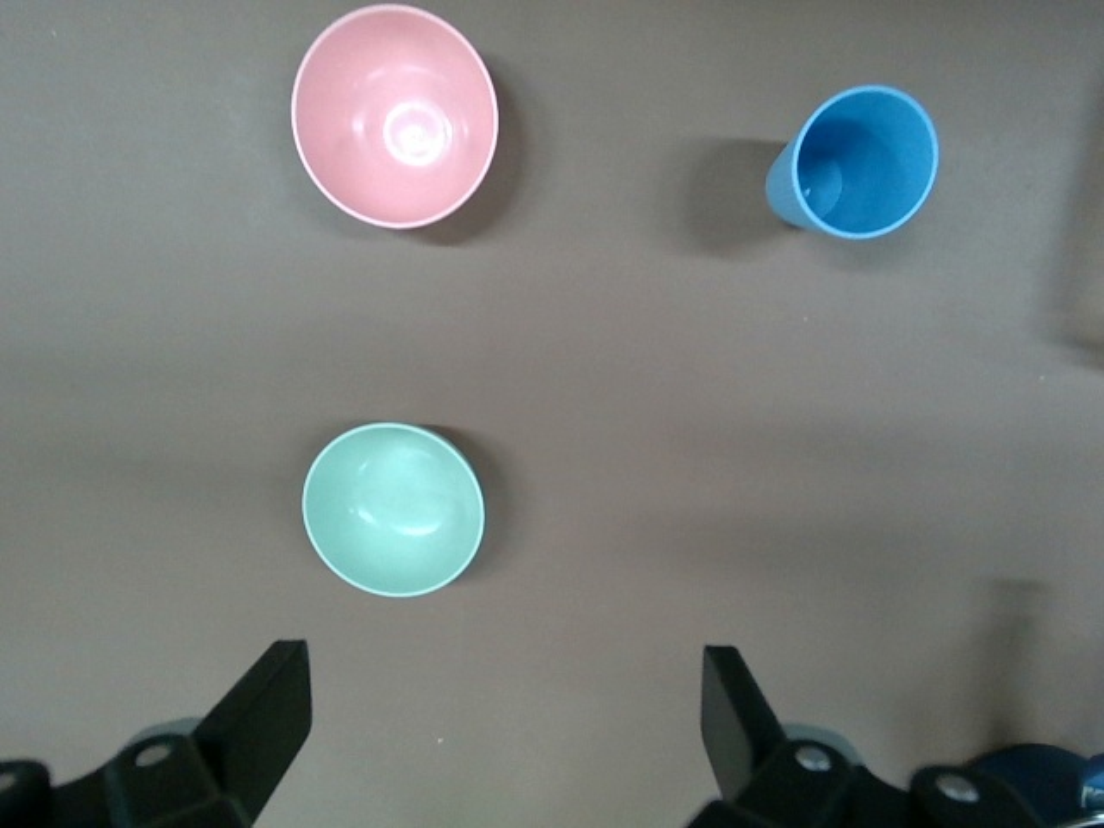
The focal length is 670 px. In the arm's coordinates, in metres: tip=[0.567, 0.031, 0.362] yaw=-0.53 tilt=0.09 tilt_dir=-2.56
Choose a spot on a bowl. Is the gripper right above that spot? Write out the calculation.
Bowl: pixel (392, 95)
Where the gripper would land: (556, 401)
Gap right in the image ≈ -0.114 m
Gap up in the image ≈ 0.224 m
Image right, in the arm's axes = (cos(yaw), sin(yaw)) = (cos(-0.53), sin(-0.53)) = (0.863, -0.506)
Image up, in the arm's axes = (-sin(yaw), cos(yaw)) = (0.506, 0.863)
Move = gap right × image right + gap up × image up = -0.114 × (0.863, -0.506) + 0.224 × (0.506, 0.863) = (0.015, 0.251) m
Target = tip + move = (0.567, 0.031) + (0.015, 0.251) = (0.582, 0.282) m
Length of the move = √(0.015² + 0.251²) = 0.251 m
Lined up (within 0.02 m)? 0.251 ≥ 0.02, so no
